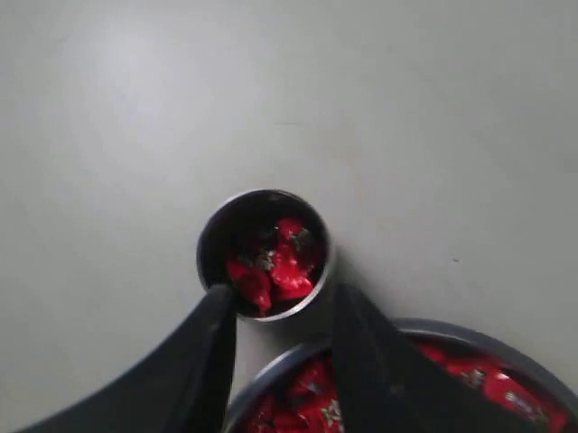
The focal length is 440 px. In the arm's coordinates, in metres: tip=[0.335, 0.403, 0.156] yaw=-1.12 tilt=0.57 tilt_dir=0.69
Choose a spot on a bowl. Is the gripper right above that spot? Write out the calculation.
Bowl: pixel (251, 209)
Spot straight below the gripper: (310, 303)
Gap right in the image: about -0.033 m
Gap up in the image: about 0.048 m
Image right, in the arm's axes = (cos(yaw), sin(yaw)) = (cos(-1.12), sin(-1.12)) = (0.436, -0.900)
Image up, in the arm's axes = (-sin(yaw), cos(yaw)) = (0.900, 0.436)
Move = gap right * image right + gap up * image up = -0.033 * (0.436, -0.900) + 0.048 * (0.900, 0.436) = (0.029, 0.051) m
New position = tip + move = (0.335, 0.403) + (0.029, 0.051) = (0.364, 0.454) m
Length of the move = sqrt(0.029^2 + 0.051^2) = 0.059 m
Lined up (within 0.02 m)? 0.059 >= 0.02, so no
